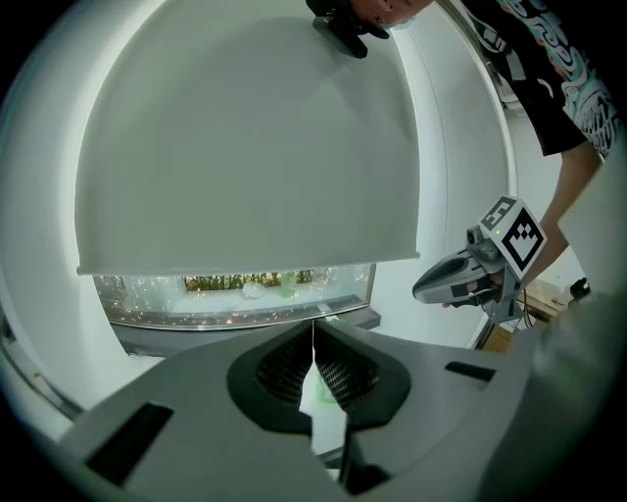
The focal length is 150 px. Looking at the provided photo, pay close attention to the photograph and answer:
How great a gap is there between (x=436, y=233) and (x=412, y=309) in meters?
0.25

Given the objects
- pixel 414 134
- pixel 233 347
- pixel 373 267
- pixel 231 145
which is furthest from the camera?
pixel 373 267

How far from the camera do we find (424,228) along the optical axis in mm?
357

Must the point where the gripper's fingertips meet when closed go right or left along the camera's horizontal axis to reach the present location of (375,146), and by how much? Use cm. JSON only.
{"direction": "right", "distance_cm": 11.7}

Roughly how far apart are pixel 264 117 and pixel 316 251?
24.5 cm

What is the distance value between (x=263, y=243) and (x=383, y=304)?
1.630 feet

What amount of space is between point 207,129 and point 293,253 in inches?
9.74

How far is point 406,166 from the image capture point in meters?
0.29

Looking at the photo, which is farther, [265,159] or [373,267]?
[373,267]

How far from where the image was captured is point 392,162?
0.897 feet

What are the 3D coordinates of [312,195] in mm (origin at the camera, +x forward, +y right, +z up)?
(235, -4, 90)

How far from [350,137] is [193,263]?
1.141 feet

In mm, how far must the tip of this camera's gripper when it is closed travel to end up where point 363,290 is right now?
546

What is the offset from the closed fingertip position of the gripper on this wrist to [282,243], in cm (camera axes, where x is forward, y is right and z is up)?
(12.7, -6.0, 6.4)

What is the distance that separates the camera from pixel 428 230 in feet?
1.14

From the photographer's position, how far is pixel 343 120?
0.22 m

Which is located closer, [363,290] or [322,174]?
[322,174]

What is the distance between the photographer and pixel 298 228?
23.9 centimetres

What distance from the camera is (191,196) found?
17.5cm

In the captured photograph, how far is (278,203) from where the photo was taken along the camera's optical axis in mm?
220

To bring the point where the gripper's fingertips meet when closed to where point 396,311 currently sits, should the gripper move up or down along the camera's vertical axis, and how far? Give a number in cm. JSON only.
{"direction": "down", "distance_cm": 16.5}

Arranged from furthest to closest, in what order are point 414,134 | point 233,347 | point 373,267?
point 373,267 > point 414,134 > point 233,347

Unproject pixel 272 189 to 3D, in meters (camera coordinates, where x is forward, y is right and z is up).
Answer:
(0.213, -0.064, 0.093)

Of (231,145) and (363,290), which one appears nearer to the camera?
(231,145)

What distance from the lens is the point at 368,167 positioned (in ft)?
0.85

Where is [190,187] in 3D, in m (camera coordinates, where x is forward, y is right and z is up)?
(0.172, -0.183, 0.093)

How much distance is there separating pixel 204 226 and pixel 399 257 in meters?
0.40
